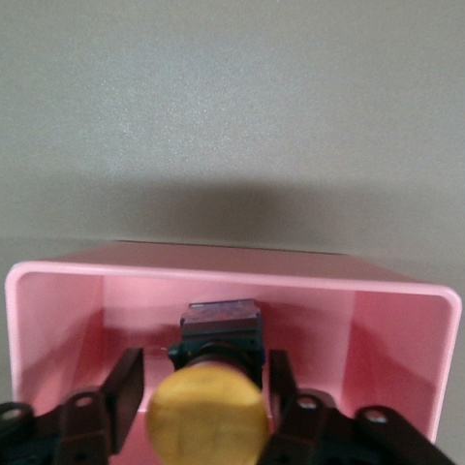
1. For the fingertips, which is closer: the pink box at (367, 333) or the yellow cap?
(A) the pink box
(B) the yellow cap
(B)
